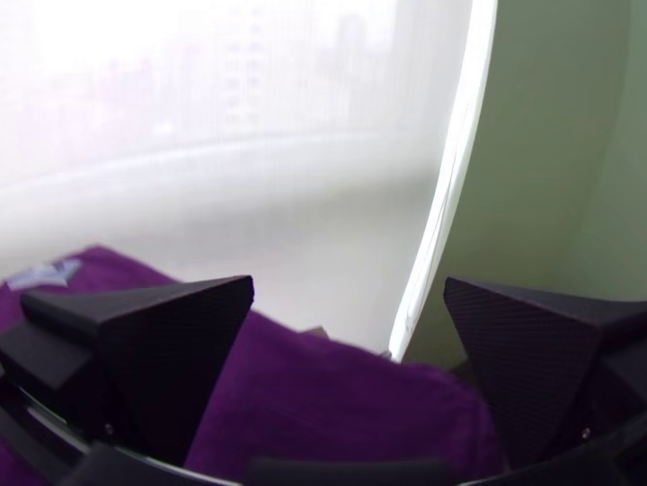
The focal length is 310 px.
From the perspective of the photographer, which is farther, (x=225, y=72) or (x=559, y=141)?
(x=559, y=141)

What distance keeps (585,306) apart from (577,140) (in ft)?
2.850

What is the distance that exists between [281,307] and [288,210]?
173 millimetres

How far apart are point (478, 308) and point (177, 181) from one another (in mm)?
324

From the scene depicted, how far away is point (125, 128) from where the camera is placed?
0.254 meters

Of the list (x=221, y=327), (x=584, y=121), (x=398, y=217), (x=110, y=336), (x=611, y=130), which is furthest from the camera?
(x=611, y=130)

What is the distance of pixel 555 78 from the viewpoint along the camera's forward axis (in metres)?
0.418

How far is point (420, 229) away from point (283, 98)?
347mm

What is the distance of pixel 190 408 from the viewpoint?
7.0 cm

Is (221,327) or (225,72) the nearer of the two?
(221,327)

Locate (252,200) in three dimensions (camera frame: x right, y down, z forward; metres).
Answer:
(-0.088, -0.051, 0.368)

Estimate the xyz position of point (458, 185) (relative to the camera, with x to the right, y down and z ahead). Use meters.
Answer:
(0.217, -0.089, 0.458)

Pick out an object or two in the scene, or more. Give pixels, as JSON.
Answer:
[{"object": "top garment", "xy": [324, 406]}]

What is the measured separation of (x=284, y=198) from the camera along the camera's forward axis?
15.24 inches

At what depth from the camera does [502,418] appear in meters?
0.066

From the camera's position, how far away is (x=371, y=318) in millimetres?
626

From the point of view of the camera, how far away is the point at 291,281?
0.468 meters

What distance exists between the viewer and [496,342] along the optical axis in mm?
71
